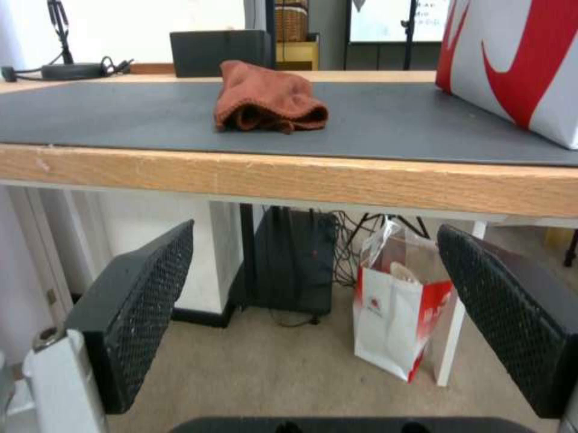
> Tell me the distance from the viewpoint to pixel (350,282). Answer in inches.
About 50.6 inches from the camera.
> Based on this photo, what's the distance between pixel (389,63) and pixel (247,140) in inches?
Roughly 97.5 inches in a straight line.
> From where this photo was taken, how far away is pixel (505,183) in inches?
7.3 inches, roughly.
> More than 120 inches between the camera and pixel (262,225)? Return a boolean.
False
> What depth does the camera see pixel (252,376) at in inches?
It's 38.1 inches away.
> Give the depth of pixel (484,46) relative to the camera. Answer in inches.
Depth: 12.2 inches.
